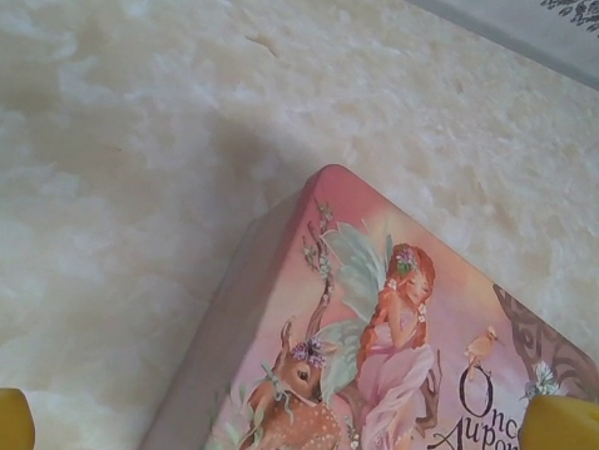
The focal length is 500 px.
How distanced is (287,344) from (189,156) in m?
0.154

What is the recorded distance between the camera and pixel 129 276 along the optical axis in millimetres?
270

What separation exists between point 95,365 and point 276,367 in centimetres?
10.3

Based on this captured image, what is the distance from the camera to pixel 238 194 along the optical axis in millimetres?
326

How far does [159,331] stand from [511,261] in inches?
13.29

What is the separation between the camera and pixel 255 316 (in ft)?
0.690

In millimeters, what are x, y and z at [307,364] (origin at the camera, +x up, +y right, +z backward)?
(-61, 3, -216)

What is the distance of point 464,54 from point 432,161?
6.24 inches

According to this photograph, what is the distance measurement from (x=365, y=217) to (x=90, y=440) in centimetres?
17.9

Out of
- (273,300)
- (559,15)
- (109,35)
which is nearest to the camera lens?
(273,300)

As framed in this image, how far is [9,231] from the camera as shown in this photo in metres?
0.243

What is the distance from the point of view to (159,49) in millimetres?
327

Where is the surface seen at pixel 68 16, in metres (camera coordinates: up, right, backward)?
(0.128, -0.143, -0.298)

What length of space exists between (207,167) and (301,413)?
0.173 metres

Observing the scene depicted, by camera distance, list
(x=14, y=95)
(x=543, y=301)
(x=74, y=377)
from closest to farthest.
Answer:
(x=74, y=377) < (x=14, y=95) < (x=543, y=301)

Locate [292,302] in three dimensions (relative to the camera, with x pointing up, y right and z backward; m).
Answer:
(-0.035, -0.003, -0.221)

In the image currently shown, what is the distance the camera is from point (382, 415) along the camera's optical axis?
0.754 feet

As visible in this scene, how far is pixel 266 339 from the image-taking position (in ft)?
0.683

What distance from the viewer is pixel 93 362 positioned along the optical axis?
24.6 centimetres

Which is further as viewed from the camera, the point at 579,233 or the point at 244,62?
the point at 579,233

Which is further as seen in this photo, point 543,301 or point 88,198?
point 543,301

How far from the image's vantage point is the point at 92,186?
274mm

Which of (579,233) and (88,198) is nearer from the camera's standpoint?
(88,198)
